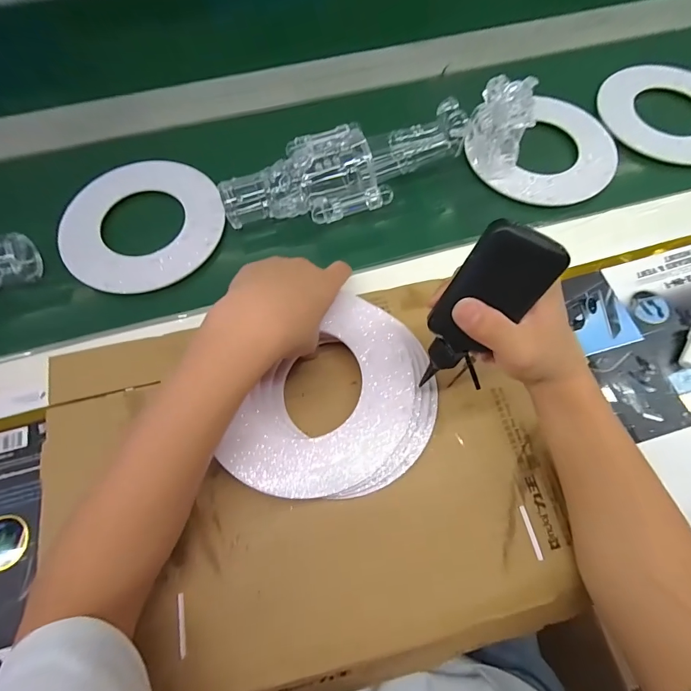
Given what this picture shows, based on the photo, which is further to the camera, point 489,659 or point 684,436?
point 489,659

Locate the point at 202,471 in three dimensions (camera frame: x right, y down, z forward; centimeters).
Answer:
(-10.9, 9.5, 28.7)

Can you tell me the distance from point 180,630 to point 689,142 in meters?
0.791

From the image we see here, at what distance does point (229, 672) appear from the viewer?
1.005ft

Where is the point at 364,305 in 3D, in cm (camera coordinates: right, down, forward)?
(1.8, -4.0, 37.4)

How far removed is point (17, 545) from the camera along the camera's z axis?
34.3 centimetres

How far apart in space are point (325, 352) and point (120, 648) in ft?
0.894

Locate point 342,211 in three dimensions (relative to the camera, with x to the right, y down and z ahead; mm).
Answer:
(-4, -156, 438)

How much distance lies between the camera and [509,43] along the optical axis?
1.894 ft

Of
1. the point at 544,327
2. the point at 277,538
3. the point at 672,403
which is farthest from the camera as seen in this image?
the point at 672,403

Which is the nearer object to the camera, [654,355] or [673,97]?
[654,355]

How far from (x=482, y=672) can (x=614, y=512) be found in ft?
0.756

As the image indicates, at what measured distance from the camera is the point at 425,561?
34.2 centimetres

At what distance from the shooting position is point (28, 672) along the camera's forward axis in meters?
0.216

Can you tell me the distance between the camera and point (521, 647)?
17.88 inches

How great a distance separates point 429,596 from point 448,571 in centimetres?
2.7

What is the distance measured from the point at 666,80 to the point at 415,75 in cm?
36.1

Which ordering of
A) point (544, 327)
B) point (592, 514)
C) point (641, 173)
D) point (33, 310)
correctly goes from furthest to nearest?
point (641, 173) > point (33, 310) > point (592, 514) > point (544, 327)

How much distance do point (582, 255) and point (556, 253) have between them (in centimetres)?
31.9

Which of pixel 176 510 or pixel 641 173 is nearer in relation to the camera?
pixel 176 510

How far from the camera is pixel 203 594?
1.049 feet

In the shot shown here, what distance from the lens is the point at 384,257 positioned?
1.795 feet

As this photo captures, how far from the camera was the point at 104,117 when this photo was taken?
1.965ft
